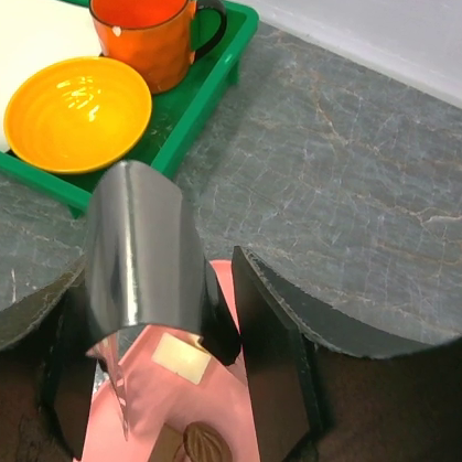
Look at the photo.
sideways move needed to align with the pink tray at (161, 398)? Tell me briefly. About 0.008 m left.
Let me know the depth of the pink tray. Tell me briefly. Roughly 0.292 m from the viewpoint.
